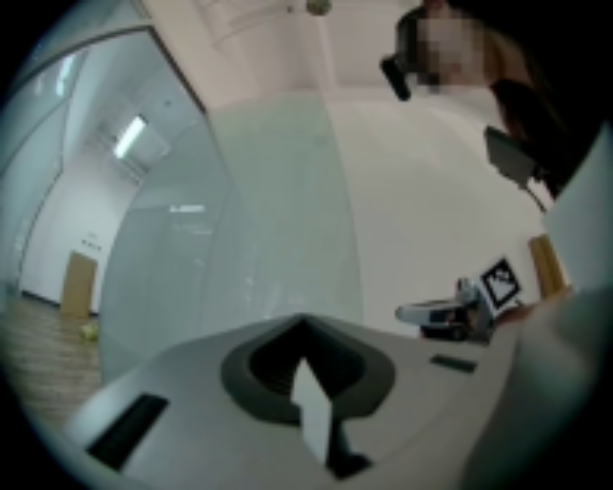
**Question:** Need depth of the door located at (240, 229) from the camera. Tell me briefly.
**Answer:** 29.9 centimeters or so.

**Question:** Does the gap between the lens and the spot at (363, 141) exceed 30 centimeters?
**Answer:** yes

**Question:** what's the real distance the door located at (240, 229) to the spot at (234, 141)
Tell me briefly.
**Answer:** Looks like 42.1 centimeters.

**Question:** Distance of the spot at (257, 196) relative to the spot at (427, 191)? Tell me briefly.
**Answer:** They're about 48.0 centimeters apart.

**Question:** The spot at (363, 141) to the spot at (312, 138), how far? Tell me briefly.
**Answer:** Around 18.2 centimeters.

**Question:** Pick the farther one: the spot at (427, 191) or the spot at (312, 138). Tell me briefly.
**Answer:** The spot at (312, 138) is further away.

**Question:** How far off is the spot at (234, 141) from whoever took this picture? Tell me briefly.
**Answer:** The depth is 45.3 centimeters.

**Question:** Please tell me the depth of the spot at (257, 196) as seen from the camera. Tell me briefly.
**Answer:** Roughly 32.9 centimeters.

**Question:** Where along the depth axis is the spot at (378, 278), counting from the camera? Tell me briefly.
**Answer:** The spot at (378, 278) sits about 26.1 centimeters away.

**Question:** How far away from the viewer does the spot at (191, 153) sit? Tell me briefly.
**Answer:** 47.1 centimeters.

